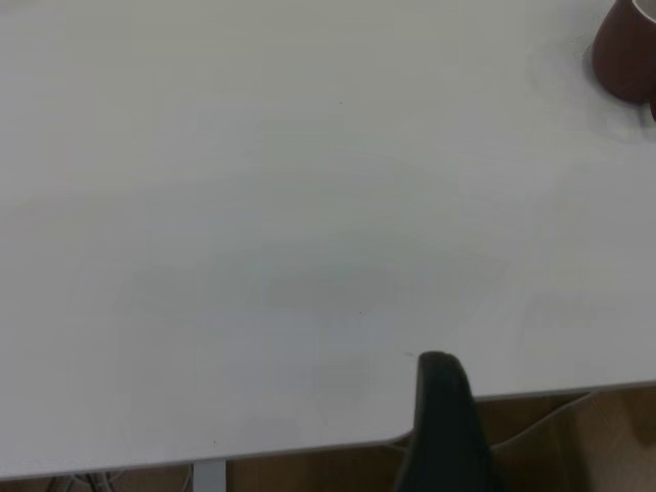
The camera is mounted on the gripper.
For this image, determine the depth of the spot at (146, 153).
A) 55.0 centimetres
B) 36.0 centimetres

A) 55.0 centimetres

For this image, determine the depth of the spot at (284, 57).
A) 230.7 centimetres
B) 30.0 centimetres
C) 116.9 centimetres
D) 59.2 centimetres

D) 59.2 centimetres

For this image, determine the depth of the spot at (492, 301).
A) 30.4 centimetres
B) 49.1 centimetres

B) 49.1 centimetres

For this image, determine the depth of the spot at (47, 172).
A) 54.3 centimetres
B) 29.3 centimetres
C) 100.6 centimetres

A) 54.3 centimetres

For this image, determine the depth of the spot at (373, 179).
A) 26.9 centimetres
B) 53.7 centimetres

B) 53.7 centimetres

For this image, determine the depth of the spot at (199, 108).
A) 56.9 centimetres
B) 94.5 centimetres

A) 56.9 centimetres

